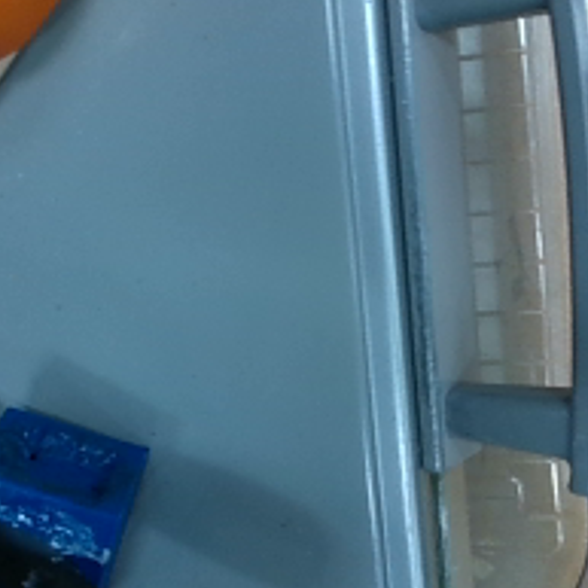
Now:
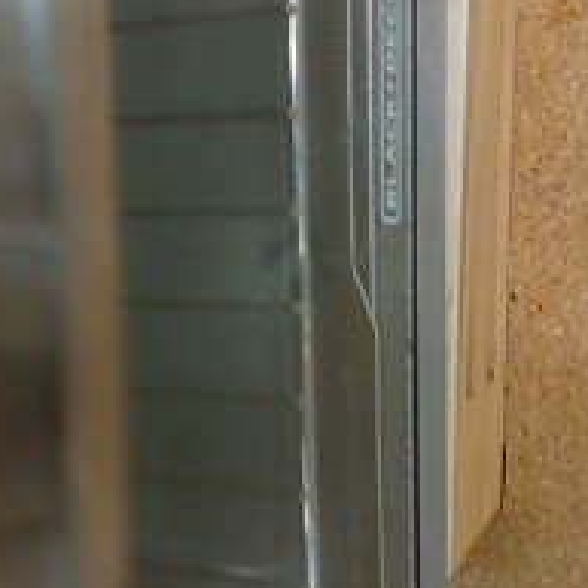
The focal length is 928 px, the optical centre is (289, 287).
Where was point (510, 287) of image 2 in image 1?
out of view
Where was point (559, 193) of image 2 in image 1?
out of view
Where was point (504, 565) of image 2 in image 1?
out of view
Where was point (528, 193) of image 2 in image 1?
out of view
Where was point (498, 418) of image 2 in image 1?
out of view
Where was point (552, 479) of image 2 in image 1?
out of view
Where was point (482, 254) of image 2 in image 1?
hidden
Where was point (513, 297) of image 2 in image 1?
out of view
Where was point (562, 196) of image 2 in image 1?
out of view
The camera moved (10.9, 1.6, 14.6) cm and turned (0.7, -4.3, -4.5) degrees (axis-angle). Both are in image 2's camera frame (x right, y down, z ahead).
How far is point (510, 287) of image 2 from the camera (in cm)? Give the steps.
In image 1: out of view, so can't triangulate
Estimated depth ≈ 29.2 cm
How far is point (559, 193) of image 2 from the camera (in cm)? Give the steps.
In image 1: out of view, so can't triangulate
Estimated depth ≈ 28.4 cm
